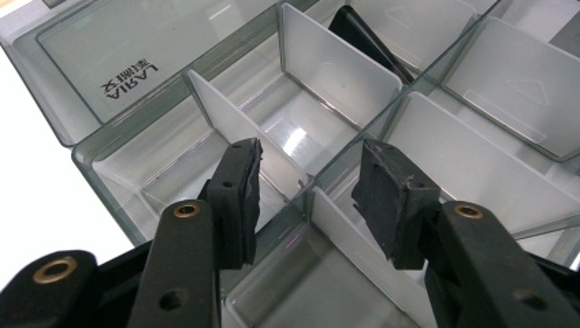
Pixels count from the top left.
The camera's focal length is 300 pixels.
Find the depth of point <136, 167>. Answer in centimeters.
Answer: 13.9cm
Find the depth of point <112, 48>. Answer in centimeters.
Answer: 17.4cm
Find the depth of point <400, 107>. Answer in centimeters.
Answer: 10.7cm
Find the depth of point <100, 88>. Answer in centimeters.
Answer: 16.2cm
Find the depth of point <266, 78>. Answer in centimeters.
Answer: 15.8cm
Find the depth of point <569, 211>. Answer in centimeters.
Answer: 8.6cm
